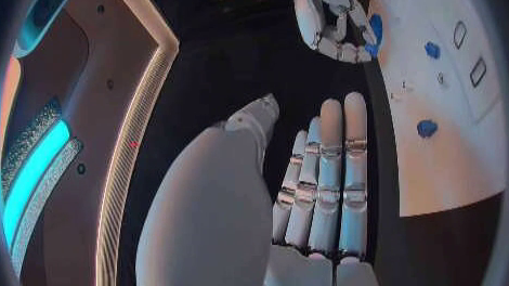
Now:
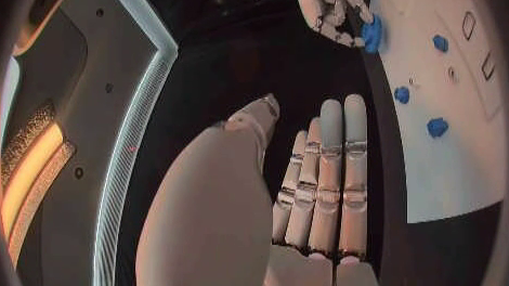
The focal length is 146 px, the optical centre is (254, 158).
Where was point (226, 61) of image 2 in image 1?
[227, 58]
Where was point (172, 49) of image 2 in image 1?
[173, 44]
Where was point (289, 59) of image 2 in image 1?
[289, 57]
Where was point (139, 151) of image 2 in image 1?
[140, 149]
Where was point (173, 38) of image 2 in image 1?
[174, 34]
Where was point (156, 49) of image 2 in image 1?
[157, 45]
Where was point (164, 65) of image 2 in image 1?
[164, 61]
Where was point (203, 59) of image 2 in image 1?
[203, 56]
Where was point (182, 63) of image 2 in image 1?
[183, 59]
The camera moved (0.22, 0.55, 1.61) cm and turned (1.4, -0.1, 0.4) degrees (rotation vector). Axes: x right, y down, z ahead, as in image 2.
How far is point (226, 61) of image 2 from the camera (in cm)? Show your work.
Same point in image 1: (227, 58)
Lens distortion: too large to triangulate
Estimated depth ≈ 92.7 cm
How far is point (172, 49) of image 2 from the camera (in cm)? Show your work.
Same point in image 1: (173, 44)
Lens distortion: too large to triangulate
Estimated depth ≈ 120.7 cm
